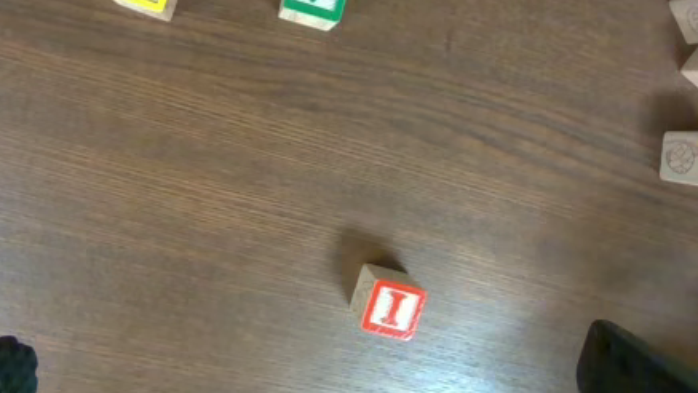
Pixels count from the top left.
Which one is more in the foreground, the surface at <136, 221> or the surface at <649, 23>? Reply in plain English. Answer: The surface at <136, 221>, I think.
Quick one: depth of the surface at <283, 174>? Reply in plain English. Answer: Roughly 296 millimetres from the viewpoint.
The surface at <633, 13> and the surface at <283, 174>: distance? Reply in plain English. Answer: 229 millimetres or so.
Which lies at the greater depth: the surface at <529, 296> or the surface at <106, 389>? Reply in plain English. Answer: That's the surface at <529, 296>.
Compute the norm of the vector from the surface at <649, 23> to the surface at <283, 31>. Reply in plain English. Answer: Approximately 220 millimetres.
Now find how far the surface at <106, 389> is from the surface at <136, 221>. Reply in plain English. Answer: About 103 millimetres.
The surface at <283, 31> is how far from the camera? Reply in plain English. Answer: Approximately 282 millimetres.
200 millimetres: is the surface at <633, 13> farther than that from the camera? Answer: yes
